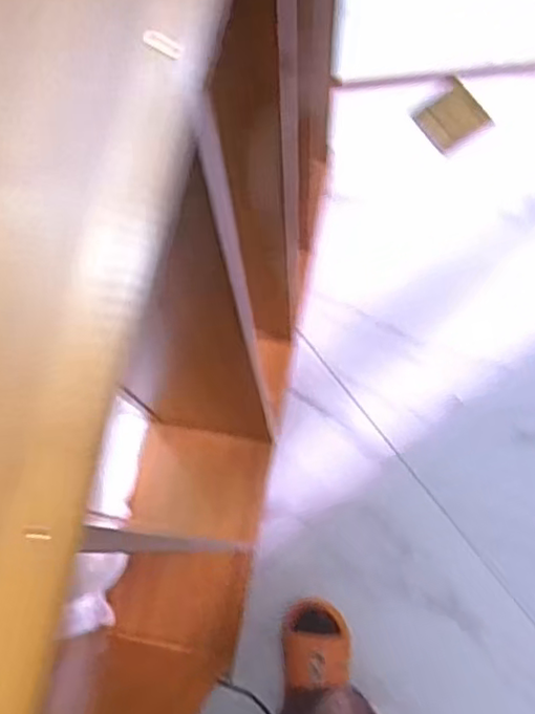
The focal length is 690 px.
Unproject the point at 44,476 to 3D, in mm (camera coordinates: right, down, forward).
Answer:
(-71, 38, 220)

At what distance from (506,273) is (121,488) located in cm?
81.5

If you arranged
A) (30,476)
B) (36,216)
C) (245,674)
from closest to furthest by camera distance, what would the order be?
(30,476), (36,216), (245,674)

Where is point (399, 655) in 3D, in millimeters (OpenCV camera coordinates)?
(221, 501, 1134)

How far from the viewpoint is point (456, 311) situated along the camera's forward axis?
1318mm

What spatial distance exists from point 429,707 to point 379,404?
20.18 inches

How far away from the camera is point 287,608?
1.146 m

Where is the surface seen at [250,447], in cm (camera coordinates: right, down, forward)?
(-3.0, 15.7, 119.5)

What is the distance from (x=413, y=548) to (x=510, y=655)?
0.744 ft

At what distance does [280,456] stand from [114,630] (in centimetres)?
38.8

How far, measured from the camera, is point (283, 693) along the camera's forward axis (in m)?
1.107

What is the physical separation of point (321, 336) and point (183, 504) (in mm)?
386

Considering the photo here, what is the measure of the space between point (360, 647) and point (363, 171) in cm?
83.9

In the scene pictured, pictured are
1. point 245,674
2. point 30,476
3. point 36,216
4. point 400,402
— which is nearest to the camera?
point 30,476

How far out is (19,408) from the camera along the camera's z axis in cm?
22.8

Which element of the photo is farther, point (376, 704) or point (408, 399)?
point (408, 399)

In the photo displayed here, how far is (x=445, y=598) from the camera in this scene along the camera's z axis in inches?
44.94

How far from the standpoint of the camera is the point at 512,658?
110.5cm

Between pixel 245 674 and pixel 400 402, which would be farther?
pixel 400 402

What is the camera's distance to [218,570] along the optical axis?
1.119m

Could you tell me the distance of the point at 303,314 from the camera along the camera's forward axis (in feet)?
4.116

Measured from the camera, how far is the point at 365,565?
1.161 metres

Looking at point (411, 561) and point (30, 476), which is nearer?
point (30, 476)
